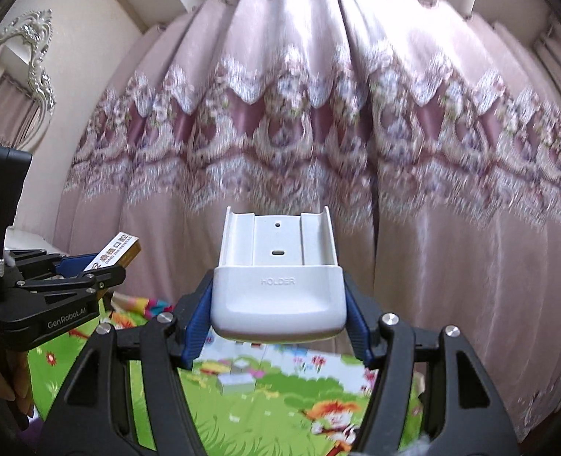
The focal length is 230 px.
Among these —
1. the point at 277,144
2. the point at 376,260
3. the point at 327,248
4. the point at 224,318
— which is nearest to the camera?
the point at 224,318

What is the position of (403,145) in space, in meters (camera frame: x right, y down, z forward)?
(0.331, -0.218, 0.515)

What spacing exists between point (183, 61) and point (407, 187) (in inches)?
40.43

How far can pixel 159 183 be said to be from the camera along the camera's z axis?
74.4cm

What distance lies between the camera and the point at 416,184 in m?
0.513

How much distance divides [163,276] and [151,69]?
0.955 meters

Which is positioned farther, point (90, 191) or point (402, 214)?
point (90, 191)

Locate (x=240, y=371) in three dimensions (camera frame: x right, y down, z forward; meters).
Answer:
(-0.103, 0.376, 0.501)

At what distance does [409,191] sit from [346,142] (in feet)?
0.734

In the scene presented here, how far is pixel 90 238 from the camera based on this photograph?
662 mm

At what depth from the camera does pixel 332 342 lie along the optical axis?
62.3 centimetres

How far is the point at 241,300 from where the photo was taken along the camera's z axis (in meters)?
0.094

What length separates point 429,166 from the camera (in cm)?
56.0

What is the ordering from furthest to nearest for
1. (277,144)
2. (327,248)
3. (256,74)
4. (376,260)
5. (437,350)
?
(256,74) > (277,144) > (376,260) > (327,248) > (437,350)

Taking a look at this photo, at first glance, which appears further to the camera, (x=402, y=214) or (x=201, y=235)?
(x=201, y=235)

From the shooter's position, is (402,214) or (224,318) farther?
(402,214)

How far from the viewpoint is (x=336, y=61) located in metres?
0.601

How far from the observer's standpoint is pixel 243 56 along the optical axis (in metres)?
0.712

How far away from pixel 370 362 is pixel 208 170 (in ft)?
2.295

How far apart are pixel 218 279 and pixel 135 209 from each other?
2.510 feet

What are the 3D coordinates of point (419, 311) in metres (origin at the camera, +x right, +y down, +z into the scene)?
(0.388, 0.240, 0.518)

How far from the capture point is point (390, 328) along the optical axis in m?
0.071

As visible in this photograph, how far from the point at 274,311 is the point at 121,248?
0.562 ft
